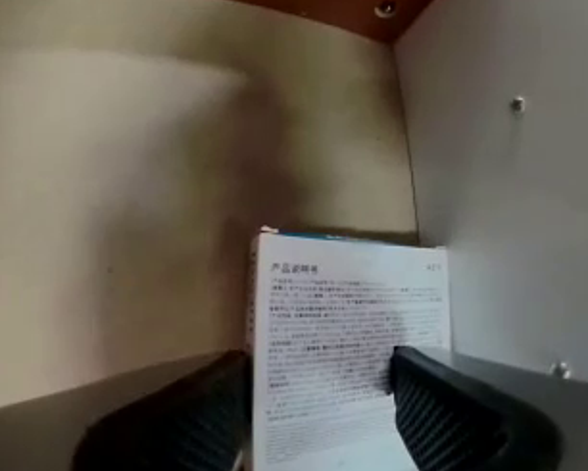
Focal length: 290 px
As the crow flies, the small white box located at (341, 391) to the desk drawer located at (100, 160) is 12.3 centimetres.
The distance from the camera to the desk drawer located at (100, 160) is 10.0 centimetres.
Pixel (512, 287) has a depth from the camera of 9.0 centimetres.
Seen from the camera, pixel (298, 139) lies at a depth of 12.4 centimetres.
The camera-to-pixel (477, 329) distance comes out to 10.3 centimetres.
